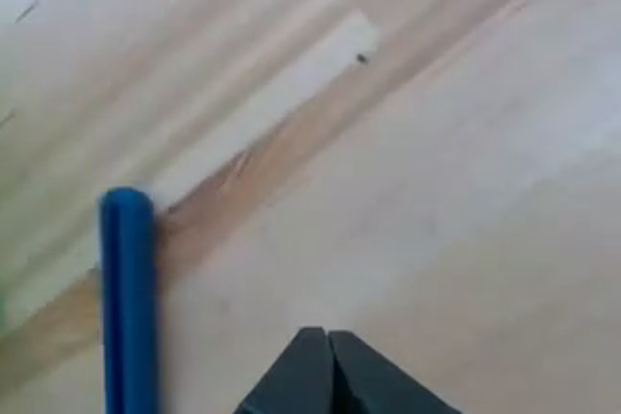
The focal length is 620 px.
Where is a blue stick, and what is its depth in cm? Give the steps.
Pixel: (127, 332)
Opposite edges: (104, 338), (158, 337)
Span in pixels = sqrt((158 - 104)^2 + (338 - 337)^2) = 54 px
True span ≈ 1.2 cm
Depth = focal length * true span / span in pixels = 620 * 1.2 / 54 = 13.8 cm
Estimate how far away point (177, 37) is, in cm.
14.6
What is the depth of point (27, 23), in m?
0.156
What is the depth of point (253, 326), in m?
0.142
